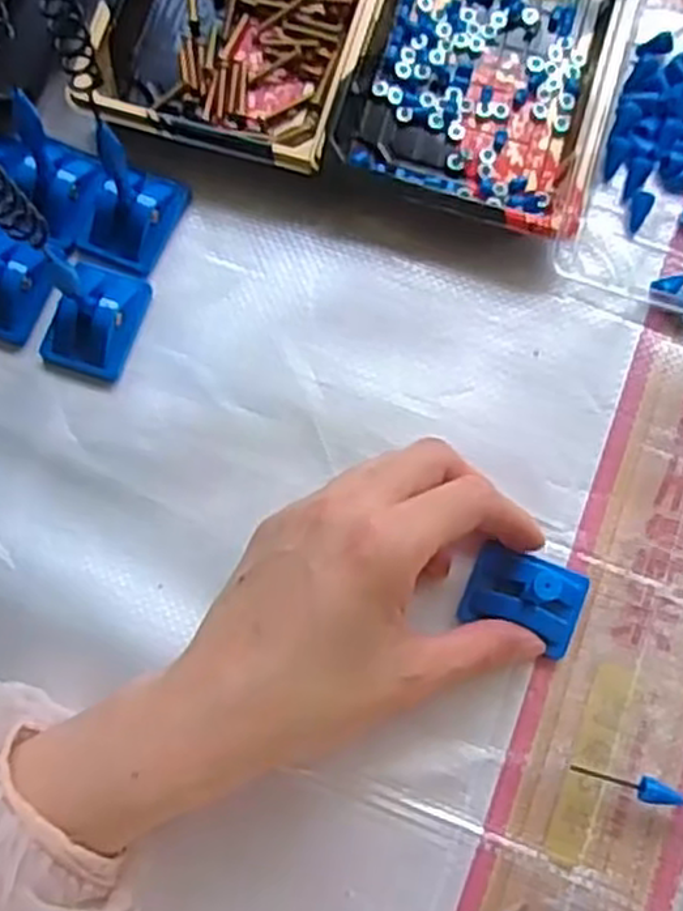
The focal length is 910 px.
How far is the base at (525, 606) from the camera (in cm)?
35.1
